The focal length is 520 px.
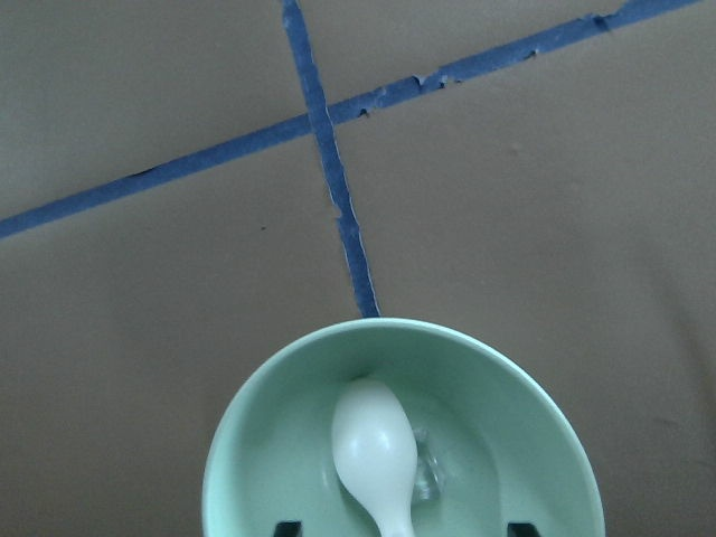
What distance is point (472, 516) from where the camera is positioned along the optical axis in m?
0.211

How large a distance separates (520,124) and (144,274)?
0.192 m

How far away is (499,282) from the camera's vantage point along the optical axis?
223 mm

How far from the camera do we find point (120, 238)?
0.261 m

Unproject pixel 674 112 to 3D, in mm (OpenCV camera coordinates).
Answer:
(130, -63, 211)

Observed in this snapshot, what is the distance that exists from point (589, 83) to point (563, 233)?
0.211ft

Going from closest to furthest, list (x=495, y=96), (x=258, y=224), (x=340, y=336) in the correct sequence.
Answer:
(x=340, y=336)
(x=495, y=96)
(x=258, y=224)

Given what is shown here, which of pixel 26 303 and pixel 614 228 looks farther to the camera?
pixel 26 303

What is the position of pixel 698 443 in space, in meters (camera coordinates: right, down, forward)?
(0.137, 0.071, 0.206)

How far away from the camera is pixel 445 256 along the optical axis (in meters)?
0.228

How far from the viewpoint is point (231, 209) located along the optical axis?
249 mm

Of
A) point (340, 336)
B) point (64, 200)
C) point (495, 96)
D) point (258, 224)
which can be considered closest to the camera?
point (340, 336)

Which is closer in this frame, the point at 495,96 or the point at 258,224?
the point at 495,96

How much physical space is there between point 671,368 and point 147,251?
24.3 centimetres

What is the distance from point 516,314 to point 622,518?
93 millimetres

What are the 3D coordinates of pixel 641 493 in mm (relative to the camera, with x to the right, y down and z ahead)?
(116, 93, 210)

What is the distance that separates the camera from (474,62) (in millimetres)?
228

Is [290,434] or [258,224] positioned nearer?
[290,434]

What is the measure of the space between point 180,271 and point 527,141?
0.566 ft

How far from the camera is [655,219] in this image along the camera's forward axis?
21.1 centimetres

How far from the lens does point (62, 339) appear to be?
10.49 inches

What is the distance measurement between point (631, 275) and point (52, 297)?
10.96 inches

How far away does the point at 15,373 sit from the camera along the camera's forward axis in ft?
0.893
